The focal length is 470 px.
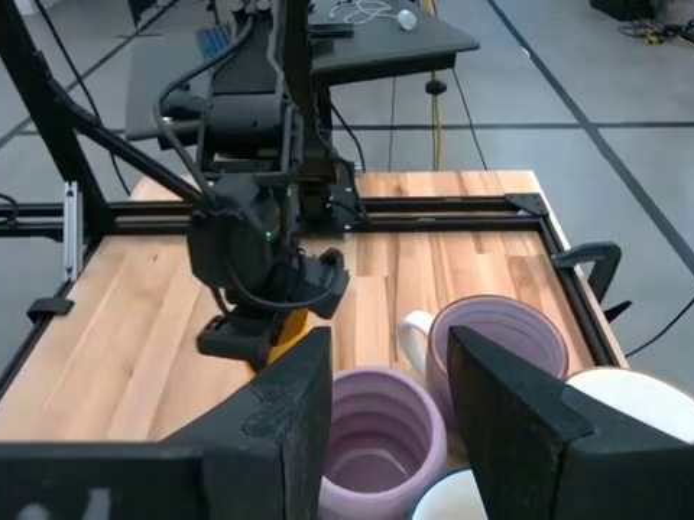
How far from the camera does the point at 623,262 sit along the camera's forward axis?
6.242 ft

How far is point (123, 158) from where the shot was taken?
27.51 inches

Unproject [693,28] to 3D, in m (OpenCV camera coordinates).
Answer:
(2.844, -1.905, 3.791)

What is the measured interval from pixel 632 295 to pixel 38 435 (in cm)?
189.9

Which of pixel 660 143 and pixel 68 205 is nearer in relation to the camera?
pixel 68 205

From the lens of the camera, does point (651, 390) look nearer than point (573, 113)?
Yes

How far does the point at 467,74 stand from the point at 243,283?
11.504 feet

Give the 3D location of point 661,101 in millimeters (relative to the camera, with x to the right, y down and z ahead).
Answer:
(2039, -1026, 2996)

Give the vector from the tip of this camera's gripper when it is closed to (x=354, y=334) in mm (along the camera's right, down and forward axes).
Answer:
(-1, 80, 513)

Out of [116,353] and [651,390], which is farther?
[116,353]

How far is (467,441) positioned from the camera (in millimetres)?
94

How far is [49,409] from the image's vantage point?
0.552m

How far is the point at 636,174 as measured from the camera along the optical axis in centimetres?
238.0

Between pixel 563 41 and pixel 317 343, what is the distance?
182.76 inches

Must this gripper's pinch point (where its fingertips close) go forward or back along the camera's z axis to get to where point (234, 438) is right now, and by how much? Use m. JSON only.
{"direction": "back", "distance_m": 0.051}

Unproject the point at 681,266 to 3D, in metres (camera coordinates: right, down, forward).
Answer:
(1.355, 0.026, 1.869)

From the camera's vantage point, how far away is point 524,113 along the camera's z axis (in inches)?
115.68

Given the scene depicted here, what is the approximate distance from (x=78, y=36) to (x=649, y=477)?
530.5 cm

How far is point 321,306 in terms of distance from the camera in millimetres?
446

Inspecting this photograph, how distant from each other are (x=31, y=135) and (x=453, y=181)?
2.970 metres

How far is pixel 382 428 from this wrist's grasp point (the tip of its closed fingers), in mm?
208

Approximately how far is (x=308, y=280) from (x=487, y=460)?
14.16 inches

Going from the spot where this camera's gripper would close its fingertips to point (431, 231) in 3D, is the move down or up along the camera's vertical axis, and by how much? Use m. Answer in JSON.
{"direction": "up", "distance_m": 0.065}

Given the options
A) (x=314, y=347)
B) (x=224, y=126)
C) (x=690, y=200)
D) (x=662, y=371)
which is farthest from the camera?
(x=690, y=200)

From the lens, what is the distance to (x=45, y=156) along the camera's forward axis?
2.646 meters

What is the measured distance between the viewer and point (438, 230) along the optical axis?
774 mm

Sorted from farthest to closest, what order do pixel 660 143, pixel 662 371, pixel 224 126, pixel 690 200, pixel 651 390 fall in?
1. pixel 660 143
2. pixel 690 200
3. pixel 662 371
4. pixel 224 126
5. pixel 651 390
